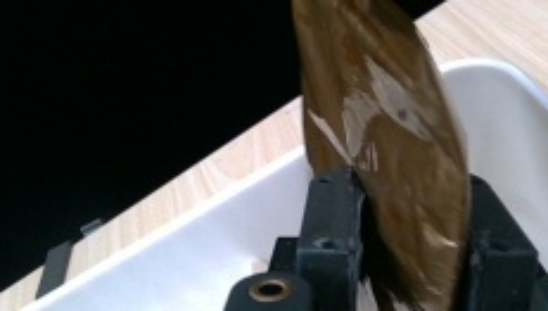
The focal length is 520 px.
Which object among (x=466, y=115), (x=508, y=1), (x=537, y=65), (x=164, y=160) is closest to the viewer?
(x=466, y=115)

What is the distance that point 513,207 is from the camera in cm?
21.4

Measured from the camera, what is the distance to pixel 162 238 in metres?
0.204

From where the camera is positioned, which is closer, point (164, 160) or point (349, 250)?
point (349, 250)

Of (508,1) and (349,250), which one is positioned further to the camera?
(508,1)

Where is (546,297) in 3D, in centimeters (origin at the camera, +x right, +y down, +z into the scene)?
(3.6, 1.9, 6.3)

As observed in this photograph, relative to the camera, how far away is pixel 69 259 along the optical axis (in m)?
0.401

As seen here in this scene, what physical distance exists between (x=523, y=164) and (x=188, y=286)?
0.479 ft

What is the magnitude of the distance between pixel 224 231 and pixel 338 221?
128 mm

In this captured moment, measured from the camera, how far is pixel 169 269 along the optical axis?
0.213 meters

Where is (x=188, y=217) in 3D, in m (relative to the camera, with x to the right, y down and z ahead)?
(-0.032, 0.024, 0.202)

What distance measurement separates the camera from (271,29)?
82.2 cm

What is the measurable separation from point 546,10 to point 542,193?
16.4 centimetres

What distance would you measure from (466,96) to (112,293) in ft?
0.522

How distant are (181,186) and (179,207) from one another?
0.069 feet

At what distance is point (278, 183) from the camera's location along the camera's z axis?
19.6 centimetres

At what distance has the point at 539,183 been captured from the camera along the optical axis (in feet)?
0.633

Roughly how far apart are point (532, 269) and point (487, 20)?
11.76 inches

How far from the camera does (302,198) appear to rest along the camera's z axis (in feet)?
0.662

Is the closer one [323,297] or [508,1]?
[323,297]

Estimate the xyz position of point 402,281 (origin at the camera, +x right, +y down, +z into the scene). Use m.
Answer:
(0.020, 0.020, 0.078)

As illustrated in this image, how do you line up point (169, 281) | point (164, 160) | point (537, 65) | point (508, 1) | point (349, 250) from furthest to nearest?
point (164, 160) → point (508, 1) → point (537, 65) → point (169, 281) → point (349, 250)

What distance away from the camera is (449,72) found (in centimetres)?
17.9
